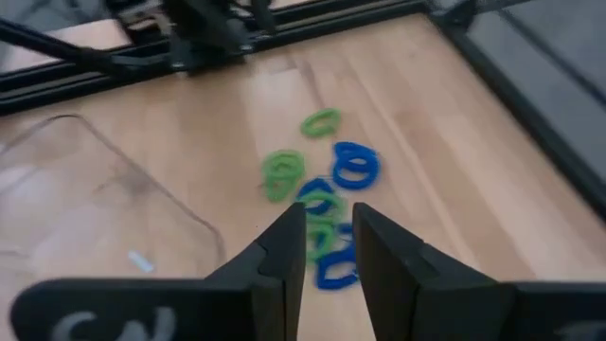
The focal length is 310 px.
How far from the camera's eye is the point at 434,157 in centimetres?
40.8

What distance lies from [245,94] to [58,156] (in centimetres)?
28.7

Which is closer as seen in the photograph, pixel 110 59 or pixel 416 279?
pixel 416 279

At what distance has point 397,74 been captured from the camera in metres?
0.498

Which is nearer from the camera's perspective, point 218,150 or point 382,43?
point 218,150

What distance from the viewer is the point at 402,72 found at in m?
0.500

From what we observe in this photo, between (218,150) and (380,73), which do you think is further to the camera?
(380,73)

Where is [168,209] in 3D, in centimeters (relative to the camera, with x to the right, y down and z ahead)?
(-16.9, 4.8, 38.5)

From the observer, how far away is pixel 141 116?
1.564 feet

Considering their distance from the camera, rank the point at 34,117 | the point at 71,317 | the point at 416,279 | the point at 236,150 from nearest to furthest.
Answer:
1. the point at 71,317
2. the point at 416,279
3. the point at 236,150
4. the point at 34,117

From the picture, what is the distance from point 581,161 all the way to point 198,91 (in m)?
0.546

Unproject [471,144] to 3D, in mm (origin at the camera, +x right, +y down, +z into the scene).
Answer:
(231, -37, 417)

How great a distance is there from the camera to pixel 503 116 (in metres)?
0.442

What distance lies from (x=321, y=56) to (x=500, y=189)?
1.127 feet

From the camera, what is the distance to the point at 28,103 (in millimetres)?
492

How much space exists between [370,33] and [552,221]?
1.335ft

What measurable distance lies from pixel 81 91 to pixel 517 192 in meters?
0.663

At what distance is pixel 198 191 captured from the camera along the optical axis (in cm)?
39.7

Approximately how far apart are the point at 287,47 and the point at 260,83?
99 mm

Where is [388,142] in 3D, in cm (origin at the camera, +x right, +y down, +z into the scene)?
(12.0, -4.0, 42.5)

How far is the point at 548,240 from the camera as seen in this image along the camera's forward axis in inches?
13.48

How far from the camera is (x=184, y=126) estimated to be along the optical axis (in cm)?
46.0

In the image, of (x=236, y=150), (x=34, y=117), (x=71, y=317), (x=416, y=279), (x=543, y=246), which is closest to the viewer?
(x=71, y=317)
